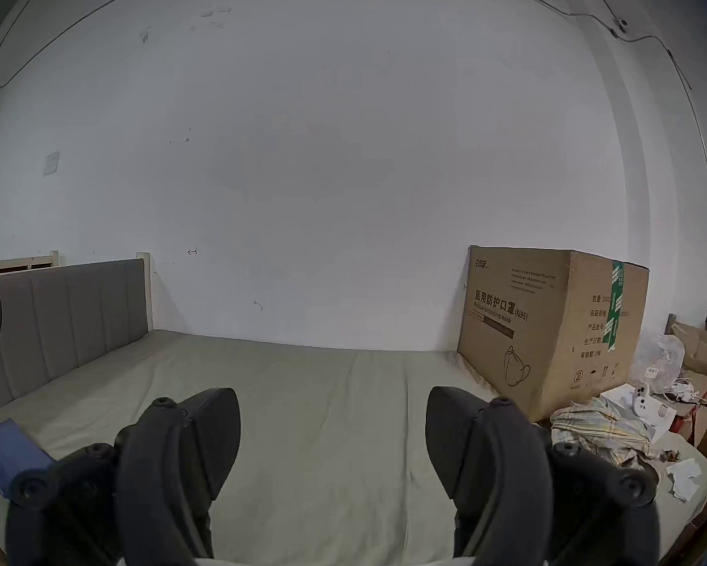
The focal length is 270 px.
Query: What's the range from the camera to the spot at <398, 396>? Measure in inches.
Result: About 30.0 inches.
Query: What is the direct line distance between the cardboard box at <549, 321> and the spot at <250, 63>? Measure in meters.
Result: About 1.592 meters.
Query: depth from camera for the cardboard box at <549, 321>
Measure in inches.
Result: About 23.9 inches.
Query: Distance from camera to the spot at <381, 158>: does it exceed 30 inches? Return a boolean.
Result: True
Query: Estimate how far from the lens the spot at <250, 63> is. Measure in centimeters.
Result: About 92.8 centimeters.
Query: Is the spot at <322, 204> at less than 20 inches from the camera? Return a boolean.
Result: False
